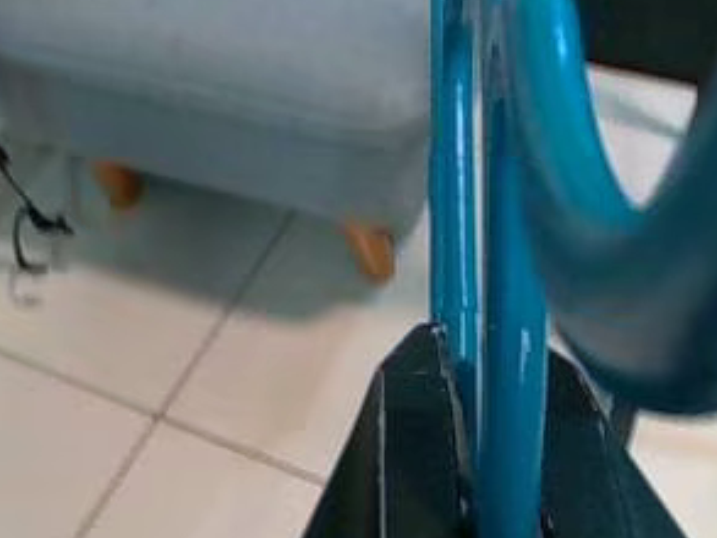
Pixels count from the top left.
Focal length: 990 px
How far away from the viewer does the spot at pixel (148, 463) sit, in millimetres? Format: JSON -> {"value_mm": 998}
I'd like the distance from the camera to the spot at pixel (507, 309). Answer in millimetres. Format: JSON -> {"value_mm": 67}
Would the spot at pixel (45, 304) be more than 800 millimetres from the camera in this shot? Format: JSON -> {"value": true}
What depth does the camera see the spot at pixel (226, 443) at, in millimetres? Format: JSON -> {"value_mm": 996}
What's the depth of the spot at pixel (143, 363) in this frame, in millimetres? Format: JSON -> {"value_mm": 1068}
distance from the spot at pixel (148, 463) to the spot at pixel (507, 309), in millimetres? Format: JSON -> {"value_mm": 974}
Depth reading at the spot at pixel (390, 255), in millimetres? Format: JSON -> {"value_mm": 1082}
